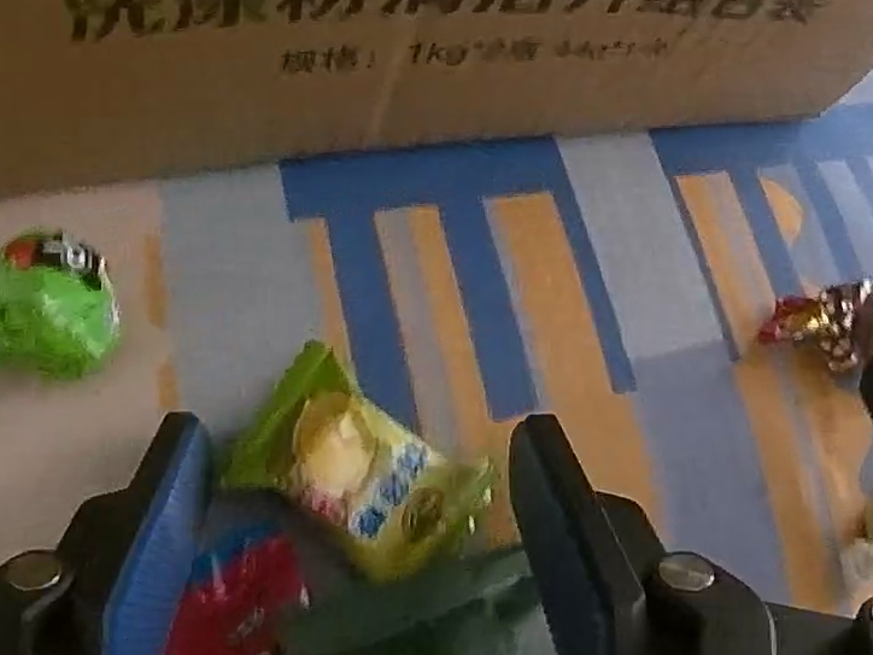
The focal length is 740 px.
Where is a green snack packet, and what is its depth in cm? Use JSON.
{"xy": [320, 444], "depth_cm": 11.3}
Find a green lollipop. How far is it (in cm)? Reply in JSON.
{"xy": [52, 314], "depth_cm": 10.9}
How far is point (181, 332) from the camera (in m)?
0.133
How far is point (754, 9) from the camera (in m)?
0.119
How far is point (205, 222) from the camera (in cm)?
14.3
